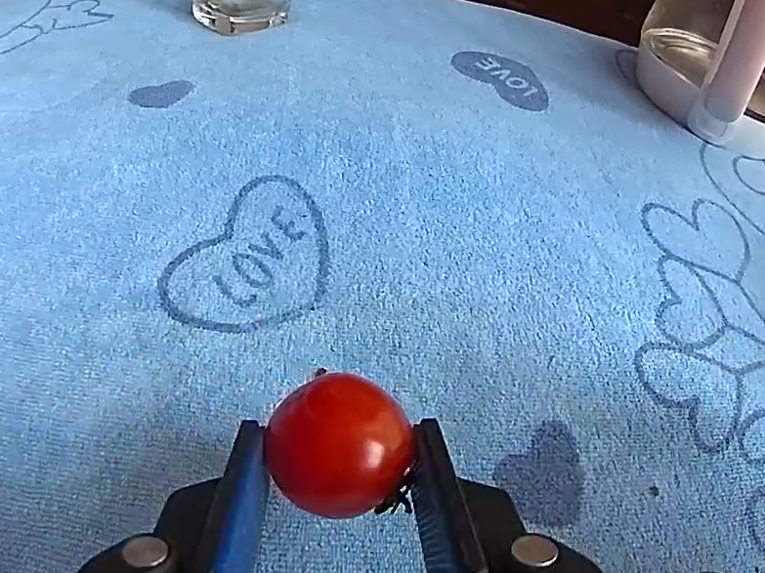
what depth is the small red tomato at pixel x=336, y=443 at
The camera sees the small red tomato at pixel x=336, y=443 at a depth of 4.2 in.
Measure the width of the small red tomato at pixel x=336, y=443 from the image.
To grasp the small red tomato at pixel x=336, y=443, the gripper must open about 1.1 in.
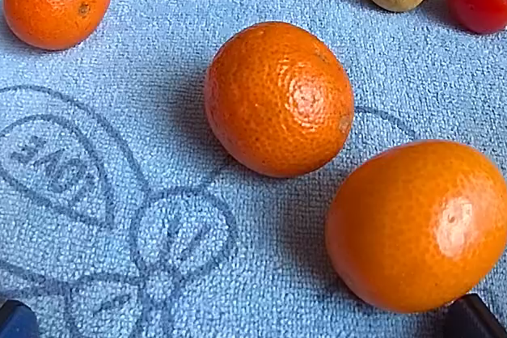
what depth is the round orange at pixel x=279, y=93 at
The camera sees the round orange at pixel x=279, y=93 at a depth of 4.4 in.
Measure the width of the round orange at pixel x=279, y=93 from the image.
To grasp the round orange at pixel x=279, y=93, the gripper must open about 1.4 in.
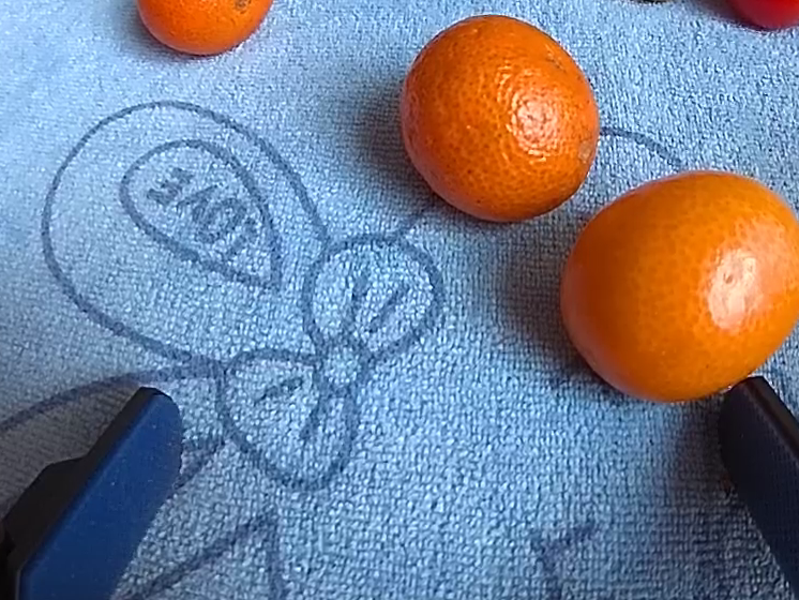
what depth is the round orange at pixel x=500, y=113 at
The camera sees the round orange at pixel x=500, y=113 at a depth of 4.4 in.
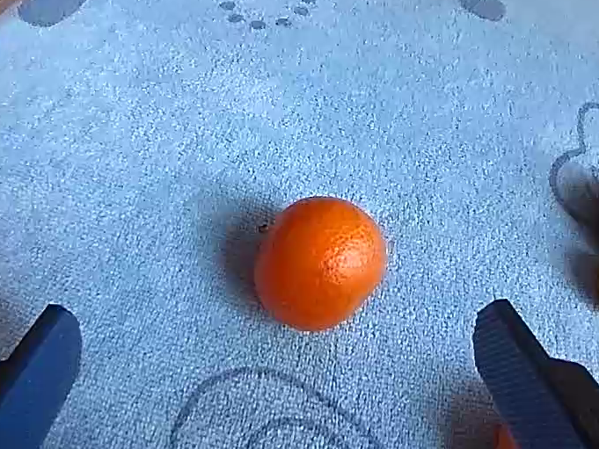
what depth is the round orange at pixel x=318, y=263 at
The camera sees the round orange at pixel x=318, y=263 at a depth of 5.5 in.
